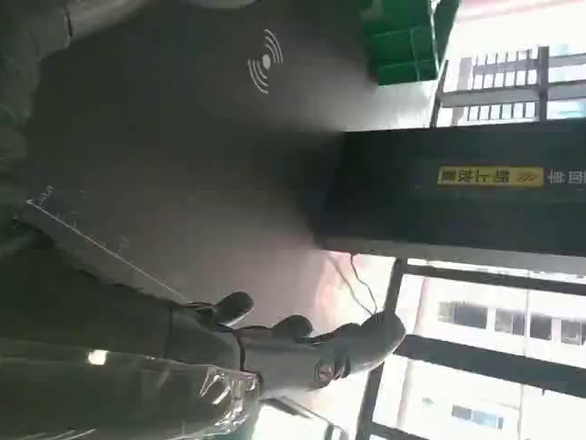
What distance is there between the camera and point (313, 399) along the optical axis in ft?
1.708

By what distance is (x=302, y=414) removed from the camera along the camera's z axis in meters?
0.517

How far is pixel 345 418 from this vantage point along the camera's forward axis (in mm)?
629

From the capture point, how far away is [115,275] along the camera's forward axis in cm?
22.0
